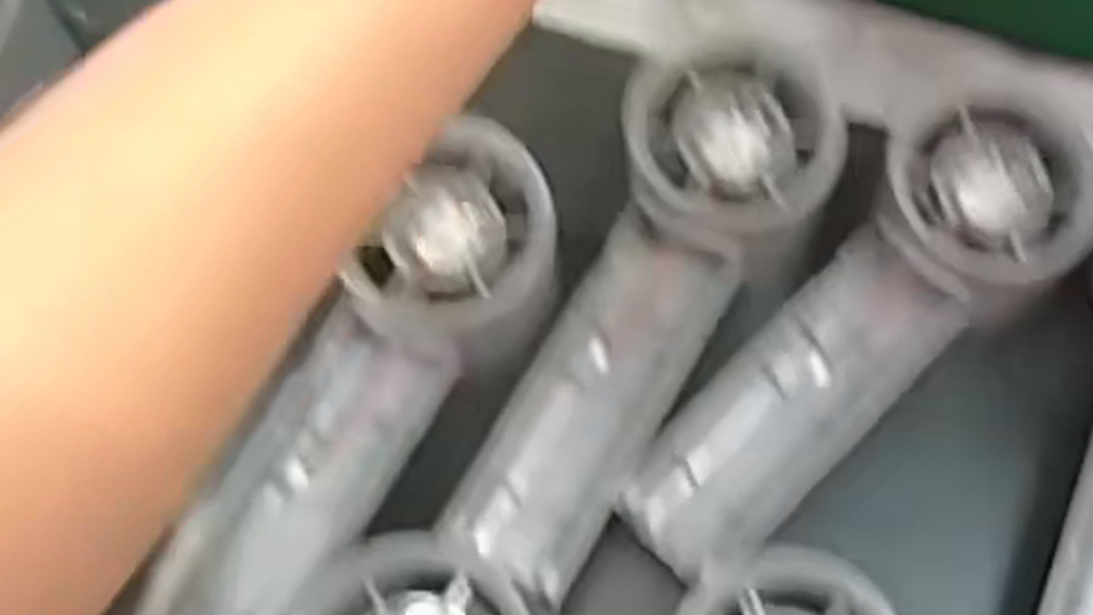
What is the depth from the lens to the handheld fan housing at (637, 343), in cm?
34.0
